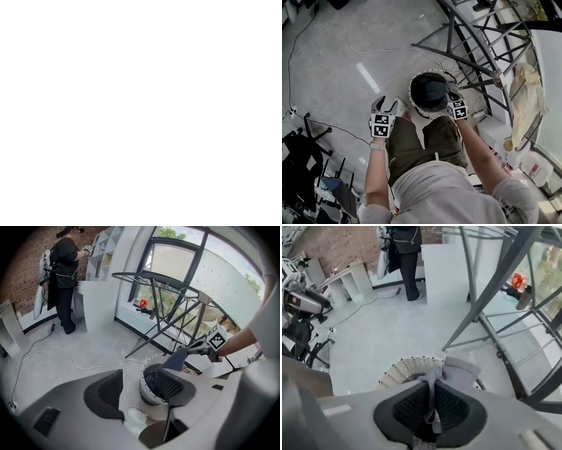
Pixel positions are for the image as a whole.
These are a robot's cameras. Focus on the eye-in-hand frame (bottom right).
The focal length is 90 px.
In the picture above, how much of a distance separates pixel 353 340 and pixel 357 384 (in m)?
0.561

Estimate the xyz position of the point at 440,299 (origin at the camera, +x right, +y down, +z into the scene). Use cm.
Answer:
(25.3, -54.0, 116.6)

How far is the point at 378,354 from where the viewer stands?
2.764 feet

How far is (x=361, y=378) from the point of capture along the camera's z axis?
71.0 centimetres

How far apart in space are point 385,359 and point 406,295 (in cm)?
99.2

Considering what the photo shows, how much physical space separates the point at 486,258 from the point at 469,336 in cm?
95.4

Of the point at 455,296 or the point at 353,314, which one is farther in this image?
the point at 353,314

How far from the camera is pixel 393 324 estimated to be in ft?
3.520

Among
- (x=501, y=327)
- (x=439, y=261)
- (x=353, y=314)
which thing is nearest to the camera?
(x=501, y=327)

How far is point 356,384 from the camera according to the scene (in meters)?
0.675

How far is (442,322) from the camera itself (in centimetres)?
98.6

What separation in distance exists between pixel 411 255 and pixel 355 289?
4.617ft

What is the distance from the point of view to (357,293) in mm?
1552

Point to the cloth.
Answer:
[457, 372]

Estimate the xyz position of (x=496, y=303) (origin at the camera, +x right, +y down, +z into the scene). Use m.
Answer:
(0.678, -0.314, 0.626)

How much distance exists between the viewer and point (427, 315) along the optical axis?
1095 mm

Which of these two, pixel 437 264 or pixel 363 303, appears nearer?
pixel 437 264

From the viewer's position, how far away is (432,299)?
1175 millimetres
